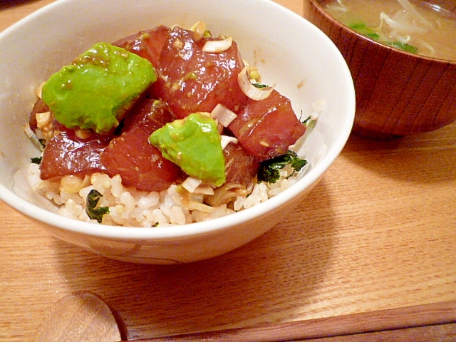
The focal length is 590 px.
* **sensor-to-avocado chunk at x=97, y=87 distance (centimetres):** 20.9
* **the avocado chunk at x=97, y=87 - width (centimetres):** 2.8
